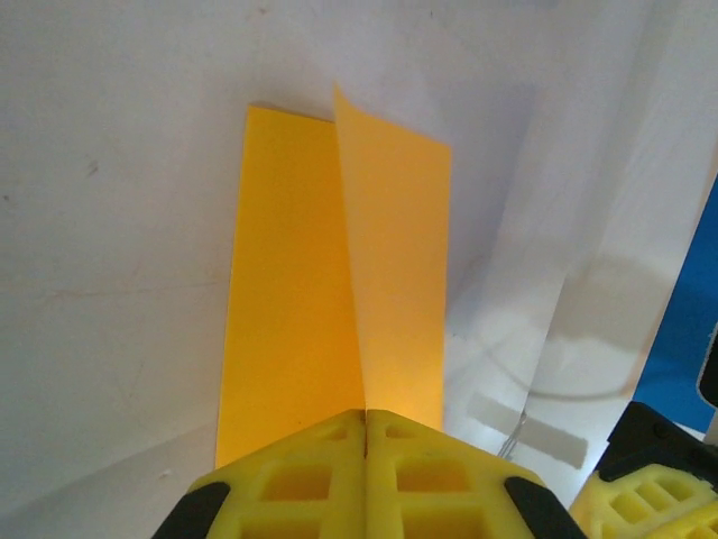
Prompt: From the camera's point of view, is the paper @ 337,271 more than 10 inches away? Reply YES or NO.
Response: NO

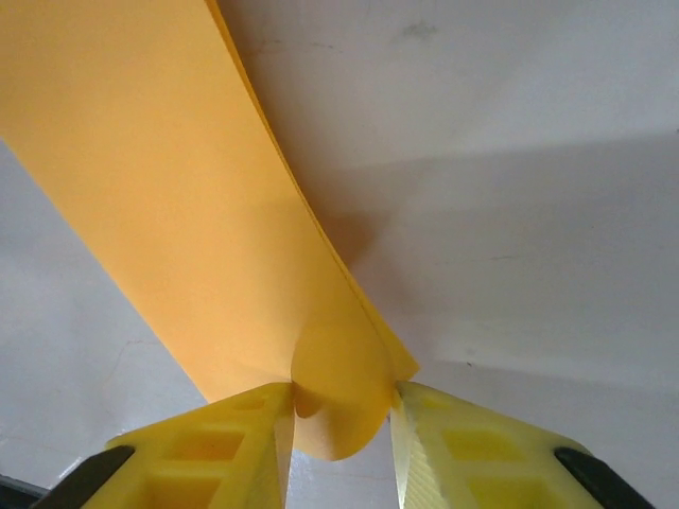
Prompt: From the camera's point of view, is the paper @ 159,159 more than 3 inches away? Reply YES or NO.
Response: YES

